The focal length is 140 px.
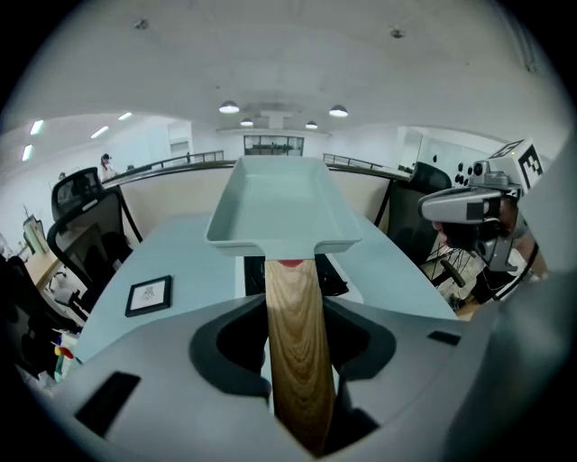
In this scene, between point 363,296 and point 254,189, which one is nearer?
point 254,189

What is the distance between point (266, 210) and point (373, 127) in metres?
5.540

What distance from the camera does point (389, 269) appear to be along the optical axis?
433 millimetres

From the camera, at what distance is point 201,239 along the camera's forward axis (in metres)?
0.519

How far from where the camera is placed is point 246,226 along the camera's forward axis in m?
0.154

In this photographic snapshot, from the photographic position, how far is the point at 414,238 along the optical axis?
748 mm

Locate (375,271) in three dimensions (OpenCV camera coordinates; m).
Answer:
(0.301, 0.148, 0.428)

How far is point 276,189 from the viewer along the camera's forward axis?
0.201 metres

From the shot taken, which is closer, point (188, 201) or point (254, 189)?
point (254, 189)

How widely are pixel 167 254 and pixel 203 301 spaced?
11.52 inches

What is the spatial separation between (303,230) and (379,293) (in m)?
0.375

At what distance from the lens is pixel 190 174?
0.594 metres

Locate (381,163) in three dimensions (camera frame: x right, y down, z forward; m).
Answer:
(3.001, -2.165, 3.750)

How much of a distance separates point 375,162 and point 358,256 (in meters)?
4.989

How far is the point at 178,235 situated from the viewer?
20.70 inches

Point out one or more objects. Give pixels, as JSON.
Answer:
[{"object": "wooden handle", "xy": [296, 334]}]

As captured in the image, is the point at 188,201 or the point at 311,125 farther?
the point at 311,125

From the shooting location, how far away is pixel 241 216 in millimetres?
160
